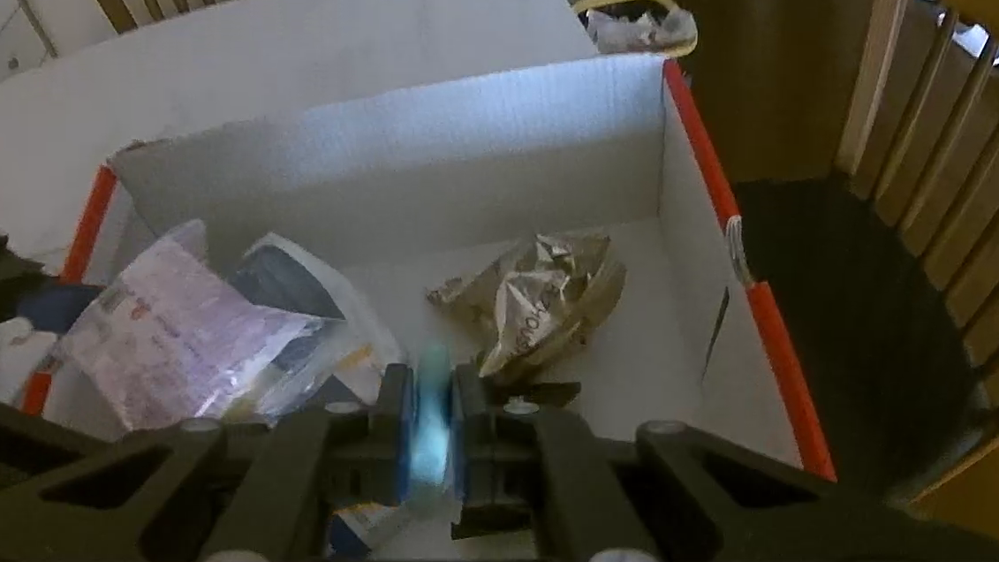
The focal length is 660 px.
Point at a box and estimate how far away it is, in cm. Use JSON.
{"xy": [410, 189], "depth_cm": 32.4}
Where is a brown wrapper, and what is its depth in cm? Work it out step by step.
Position in the image: (552, 289)
Endpoints: (475, 335), (617, 260)
Apparent size = √((617 − 475)² + (335 − 260)²) = 161 px
Physical size ≈ 7.4 cm
Distance from the camera = focal length × physical size ÷ apparent size = 660 × 7.4 ÷ 161 = 30.3 cm
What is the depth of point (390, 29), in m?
0.516
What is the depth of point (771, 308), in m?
0.184
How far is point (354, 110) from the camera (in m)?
0.288
